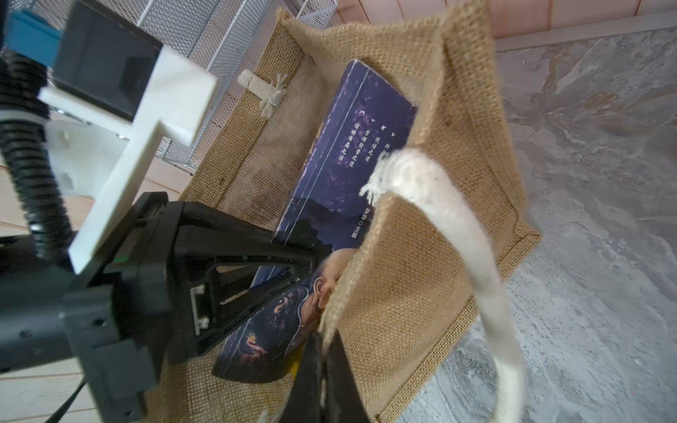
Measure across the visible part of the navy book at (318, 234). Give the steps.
True size ~ 19.5 cm
Edge pixels: (253, 382), (386, 82)
Size in the image = sqrt((386 - 253)**2 + (382 - 82)**2) = 328 px
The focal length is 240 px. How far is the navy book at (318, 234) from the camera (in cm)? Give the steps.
Depth = focal length * true size / size in the image = 240 * 19.5 / 328 = 14.3 cm
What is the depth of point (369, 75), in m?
0.119
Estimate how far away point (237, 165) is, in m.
0.208
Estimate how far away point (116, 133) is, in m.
0.102
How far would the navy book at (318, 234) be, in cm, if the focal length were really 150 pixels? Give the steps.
Depth = focal length * true size / size in the image = 150 * 19.5 / 328 = 8.9 cm
